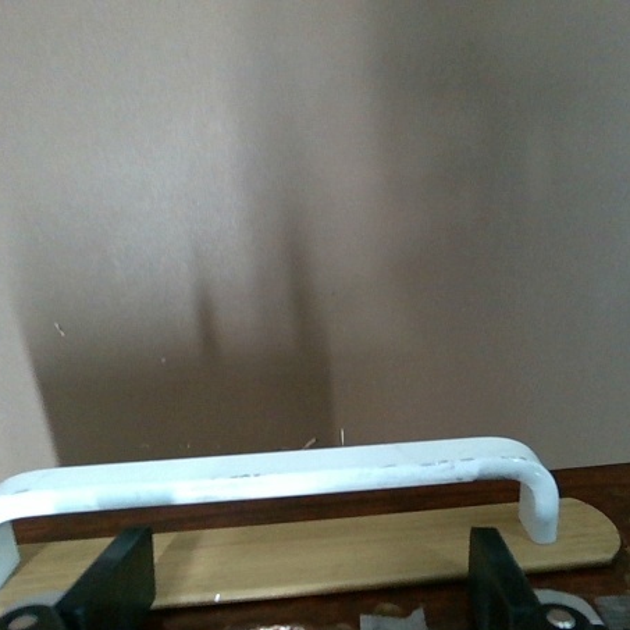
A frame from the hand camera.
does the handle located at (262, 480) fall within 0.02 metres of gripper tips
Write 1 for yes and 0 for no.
0
